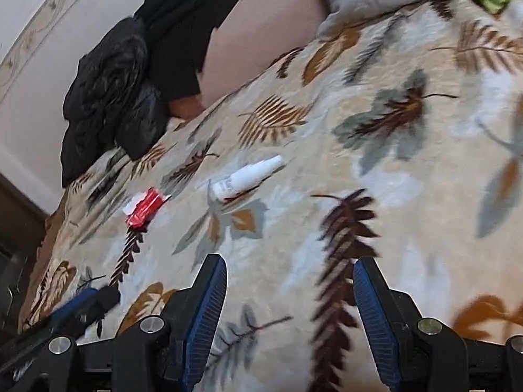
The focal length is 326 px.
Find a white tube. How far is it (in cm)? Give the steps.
Position in the image: (245, 178)
Endpoints: (212, 197), (282, 159)
Size in pixels = √((282 − 212)² + (197 − 159)²) = 80 px
Real size ≈ 10.4 cm
Distance from the camera = focal length × real size / size in pixels = 326 × 10.4 / 80 = 42.4 cm
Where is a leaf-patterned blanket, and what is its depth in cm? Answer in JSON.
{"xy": [427, 151], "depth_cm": 29.4}
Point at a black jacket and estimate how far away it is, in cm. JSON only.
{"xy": [125, 88], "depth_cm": 70.7}
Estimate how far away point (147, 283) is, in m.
0.40
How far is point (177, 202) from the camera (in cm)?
49.6
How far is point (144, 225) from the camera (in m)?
0.51
